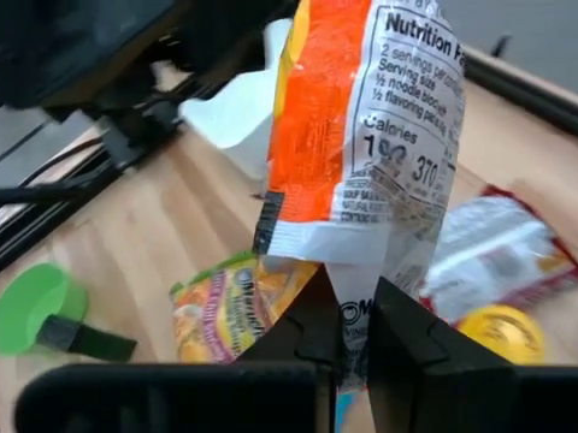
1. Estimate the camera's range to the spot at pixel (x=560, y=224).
Around 34 cm.
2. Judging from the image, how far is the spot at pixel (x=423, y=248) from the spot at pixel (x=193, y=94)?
Best guess: 63 cm.
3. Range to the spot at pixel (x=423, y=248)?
I'd say 11 cm.
